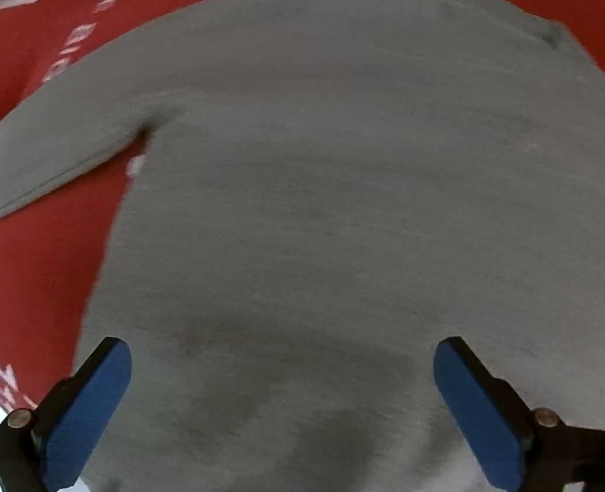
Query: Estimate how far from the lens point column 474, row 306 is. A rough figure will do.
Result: 18 centimetres
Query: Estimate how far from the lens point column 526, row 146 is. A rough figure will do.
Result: 19 centimetres
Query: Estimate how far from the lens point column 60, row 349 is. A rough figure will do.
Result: 21 centimetres
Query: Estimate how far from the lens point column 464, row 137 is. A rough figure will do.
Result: 20 centimetres
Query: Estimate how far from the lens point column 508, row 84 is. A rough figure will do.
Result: 20 centimetres
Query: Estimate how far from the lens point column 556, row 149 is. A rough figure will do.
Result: 19 centimetres
